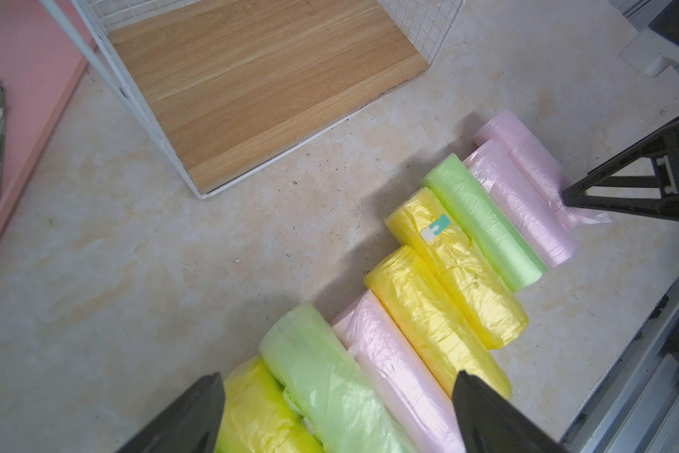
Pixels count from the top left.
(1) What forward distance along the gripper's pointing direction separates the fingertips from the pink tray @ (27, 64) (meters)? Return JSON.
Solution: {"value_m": 0.216}
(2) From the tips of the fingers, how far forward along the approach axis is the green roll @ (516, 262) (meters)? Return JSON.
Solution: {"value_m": 0.126}
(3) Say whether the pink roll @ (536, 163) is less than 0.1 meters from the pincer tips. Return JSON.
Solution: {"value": false}
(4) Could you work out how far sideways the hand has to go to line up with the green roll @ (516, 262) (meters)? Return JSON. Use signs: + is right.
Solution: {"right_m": 0.159}
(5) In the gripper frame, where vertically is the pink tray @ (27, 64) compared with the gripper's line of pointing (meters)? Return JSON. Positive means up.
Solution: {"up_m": 0.115}
